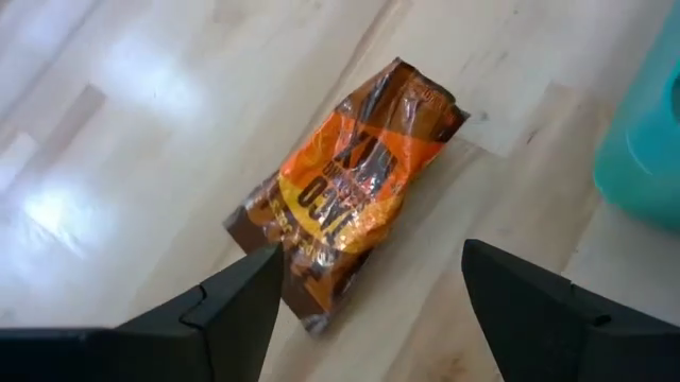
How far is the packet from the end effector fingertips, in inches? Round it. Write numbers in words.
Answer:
two inches
